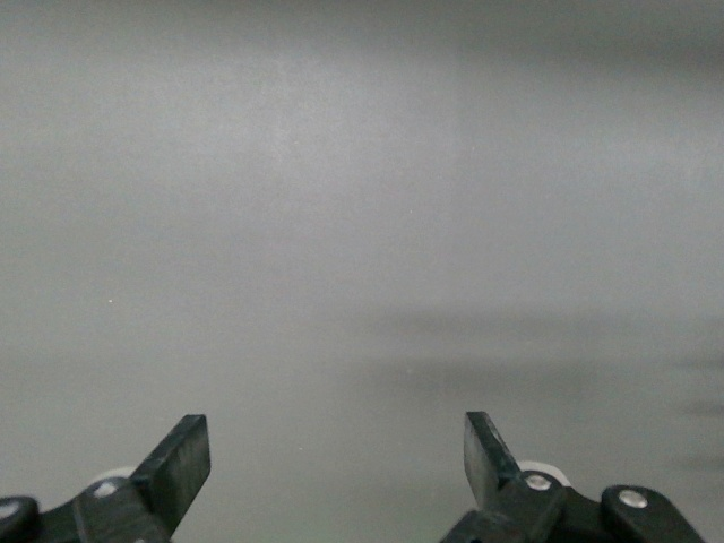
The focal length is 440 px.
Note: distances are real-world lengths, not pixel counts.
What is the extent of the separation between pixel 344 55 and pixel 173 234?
304 mm

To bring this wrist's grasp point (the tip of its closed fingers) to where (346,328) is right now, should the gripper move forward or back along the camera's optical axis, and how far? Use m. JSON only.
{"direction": "forward", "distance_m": 0.408}

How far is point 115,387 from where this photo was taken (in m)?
0.591

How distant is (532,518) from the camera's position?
92 millimetres

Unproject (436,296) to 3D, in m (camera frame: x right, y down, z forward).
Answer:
(0.091, 0.026, 0.564)

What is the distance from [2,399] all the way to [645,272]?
87.3 centimetres

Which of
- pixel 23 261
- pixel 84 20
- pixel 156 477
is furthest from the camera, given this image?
pixel 23 261

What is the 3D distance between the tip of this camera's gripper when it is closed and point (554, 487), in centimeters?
8.3

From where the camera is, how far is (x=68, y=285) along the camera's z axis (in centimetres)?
56.7

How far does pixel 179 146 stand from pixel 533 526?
56.0 cm

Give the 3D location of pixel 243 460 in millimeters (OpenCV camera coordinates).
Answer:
(-169, 257, 606)

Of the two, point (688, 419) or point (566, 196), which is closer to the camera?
point (566, 196)

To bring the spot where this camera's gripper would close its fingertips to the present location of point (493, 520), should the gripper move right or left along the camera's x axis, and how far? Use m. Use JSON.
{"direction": "right", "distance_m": 0.036}

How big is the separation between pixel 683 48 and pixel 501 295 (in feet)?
1.174

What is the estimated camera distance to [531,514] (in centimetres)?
9.4

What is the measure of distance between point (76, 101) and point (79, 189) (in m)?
0.106

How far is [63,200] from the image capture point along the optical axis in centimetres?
54.9

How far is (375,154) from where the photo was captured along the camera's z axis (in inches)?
21.05

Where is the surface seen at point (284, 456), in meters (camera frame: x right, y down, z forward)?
(-0.112, 0.249, 0.604)

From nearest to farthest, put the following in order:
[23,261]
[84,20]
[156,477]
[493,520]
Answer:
1. [493,520]
2. [156,477]
3. [84,20]
4. [23,261]

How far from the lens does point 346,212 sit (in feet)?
1.794

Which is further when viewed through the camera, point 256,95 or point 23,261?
point 23,261

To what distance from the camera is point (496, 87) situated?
0.520m

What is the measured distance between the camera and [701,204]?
541 mm

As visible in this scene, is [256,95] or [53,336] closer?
[256,95]

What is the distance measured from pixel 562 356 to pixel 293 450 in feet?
1.263

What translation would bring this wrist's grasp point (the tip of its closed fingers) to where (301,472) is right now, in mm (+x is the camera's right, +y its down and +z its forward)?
(-79, 211, 444)
